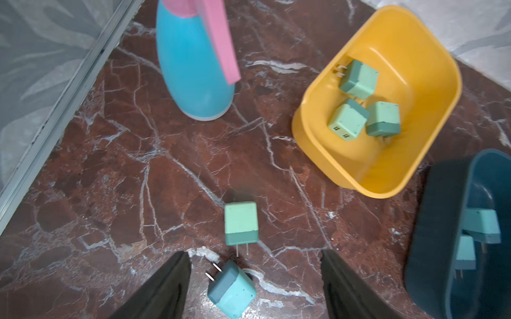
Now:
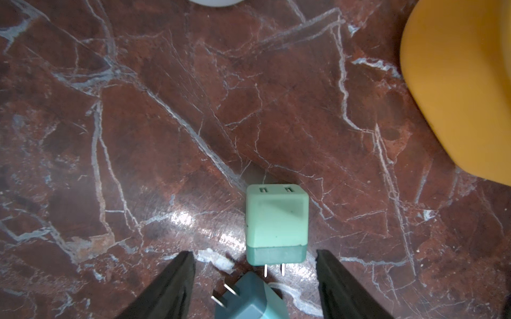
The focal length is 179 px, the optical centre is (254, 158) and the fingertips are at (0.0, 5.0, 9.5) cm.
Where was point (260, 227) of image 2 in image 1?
[231, 221]
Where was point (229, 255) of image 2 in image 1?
[216, 250]
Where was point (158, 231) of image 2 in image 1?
[173, 237]
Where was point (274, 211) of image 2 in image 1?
[238, 212]
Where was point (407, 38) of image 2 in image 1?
[292, 127]
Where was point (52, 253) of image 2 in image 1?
[107, 256]
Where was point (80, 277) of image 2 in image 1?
[121, 273]
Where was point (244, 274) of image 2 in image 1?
[225, 262]
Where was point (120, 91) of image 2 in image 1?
[159, 160]
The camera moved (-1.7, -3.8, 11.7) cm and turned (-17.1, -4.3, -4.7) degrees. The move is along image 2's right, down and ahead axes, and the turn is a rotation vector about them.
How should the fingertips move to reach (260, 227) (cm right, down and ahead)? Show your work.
Match in image 1: (231, 221)
Lens distortion: small
With the camera's turn undone = (231, 221) rotated by (17.1, 4.3, 4.7) degrees = (243, 164)
Shift in y = 164 - 227 = -63 px
Pixels from centre = 164 - 158 = 6 px
Depth = (focal length * move down - pixels from centre * move ahead) / shift = (179 * (-3.8) - 6 * 11.7) / (-63) = (-680.2 - 70.2) / (-63) = -750.4 / (-63) = 11.9 cm
Right of the camera ~ 0.4 cm
Down from the camera ~ 4.3 cm
Offset = (right, down, depth) - fingertips = (0.4, 4.3, 11.9) - (0.0, 5.0, 9.5) = (0.4, -0.7, 2.4) cm
Would the fingertips close on that exact spot? no
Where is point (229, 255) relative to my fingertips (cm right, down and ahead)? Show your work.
Match in image 1: (216, 250)
Lens distortion: small
With the camera's turn undone = (216, 250) rotated by (17.1, 4.3, 4.7) degrees = (228, 187)
Shift in y = 187 - 255 = -68 px
Pixels from centre = 187 - 158 = 29 px
Depth = (focal length * move down - pixels from centre * move ahead) / shift = (179 * (-3.8) - 29 * 11.7) / (-68) = (-680.2 - 339.3) / (-68) = -1019.5 / (-68) = 15.0 cm
Right of the camera ~ -2.0 cm
Down from the camera ~ 7.6 cm
Offset = (right, down, depth) - fingertips = (-2.0, 7.6, 15.0) - (0.0, 5.0, 9.5) = (-2.0, 2.6, 5.5) cm
Would the fingertips close on that exact spot? no
